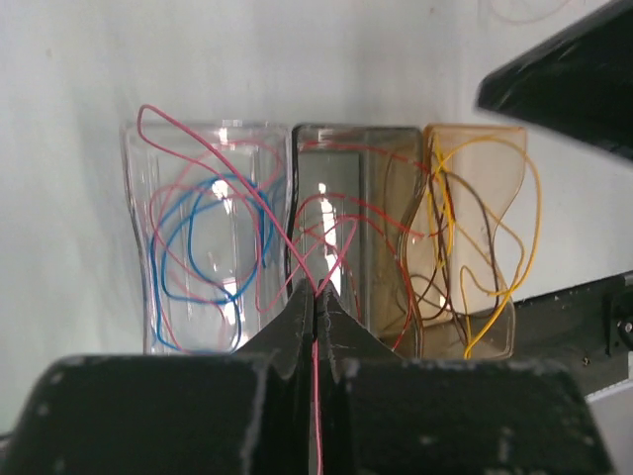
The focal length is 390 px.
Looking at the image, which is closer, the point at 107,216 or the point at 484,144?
the point at 107,216

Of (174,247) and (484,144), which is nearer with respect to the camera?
(174,247)

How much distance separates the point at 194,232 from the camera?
0.250 meters

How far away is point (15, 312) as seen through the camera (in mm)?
223

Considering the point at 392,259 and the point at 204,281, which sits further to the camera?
the point at 392,259

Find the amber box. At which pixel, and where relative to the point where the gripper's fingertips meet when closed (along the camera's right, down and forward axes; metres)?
[475, 134], offset (0.107, -0.090, 0.111)

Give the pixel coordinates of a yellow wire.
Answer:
(537,208)

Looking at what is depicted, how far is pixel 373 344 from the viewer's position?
0.084 metres

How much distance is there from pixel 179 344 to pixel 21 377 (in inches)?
3.55

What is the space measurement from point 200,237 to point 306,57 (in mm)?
141

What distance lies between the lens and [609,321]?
0.402 meters

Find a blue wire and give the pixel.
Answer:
(153, 251)

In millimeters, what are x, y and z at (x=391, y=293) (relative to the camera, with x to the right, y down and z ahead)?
(53, 39, 286)

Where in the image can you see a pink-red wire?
(255, 193)

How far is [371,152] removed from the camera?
0.278m

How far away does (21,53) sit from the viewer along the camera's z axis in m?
0.208

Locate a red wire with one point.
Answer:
(337,195)

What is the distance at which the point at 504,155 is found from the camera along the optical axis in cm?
33.2

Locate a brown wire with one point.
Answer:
[490, 234]

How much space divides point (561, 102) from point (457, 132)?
0.422 ft

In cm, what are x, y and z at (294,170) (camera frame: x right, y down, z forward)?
(-1.3, -3.7, 20.3)

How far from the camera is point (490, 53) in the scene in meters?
0.313

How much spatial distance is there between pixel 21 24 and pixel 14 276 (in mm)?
139
